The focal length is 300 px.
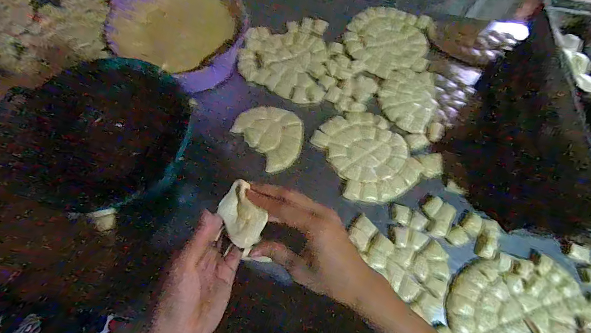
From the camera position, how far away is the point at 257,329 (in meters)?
0.325

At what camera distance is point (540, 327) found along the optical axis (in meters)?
0.547

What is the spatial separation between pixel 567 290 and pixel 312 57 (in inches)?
28.63

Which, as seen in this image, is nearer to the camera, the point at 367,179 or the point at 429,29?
the point at 367,179

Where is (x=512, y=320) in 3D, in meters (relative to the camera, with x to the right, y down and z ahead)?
(0.398, 0.283, 0.544)

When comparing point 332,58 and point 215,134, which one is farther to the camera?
point 332,58

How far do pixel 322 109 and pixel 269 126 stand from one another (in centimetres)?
13.3

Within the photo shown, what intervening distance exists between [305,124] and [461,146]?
14.04 inches

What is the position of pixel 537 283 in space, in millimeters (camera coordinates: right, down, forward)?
(466, 225, 569)

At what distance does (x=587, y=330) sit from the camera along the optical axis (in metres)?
0.547

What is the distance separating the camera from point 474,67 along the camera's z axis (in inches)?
31.04

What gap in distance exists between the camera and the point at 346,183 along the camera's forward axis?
0.629 metres

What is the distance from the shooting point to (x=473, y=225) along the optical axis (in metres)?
0.609

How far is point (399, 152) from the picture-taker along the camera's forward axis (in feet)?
2.156

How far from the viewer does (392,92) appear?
0.720 m

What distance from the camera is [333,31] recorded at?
786 mm

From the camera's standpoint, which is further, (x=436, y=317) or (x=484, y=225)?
(x=484, y=225)

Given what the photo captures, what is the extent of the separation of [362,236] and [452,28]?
623 millimetres

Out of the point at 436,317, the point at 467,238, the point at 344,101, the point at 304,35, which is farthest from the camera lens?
the point at 304,35

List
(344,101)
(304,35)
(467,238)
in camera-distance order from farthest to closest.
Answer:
(304,35), (344,101), (467,238)

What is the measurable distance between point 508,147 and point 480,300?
31.5cm

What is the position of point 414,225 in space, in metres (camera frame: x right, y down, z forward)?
(0.241, 0.120, 0.600)

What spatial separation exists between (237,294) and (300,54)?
0.611m
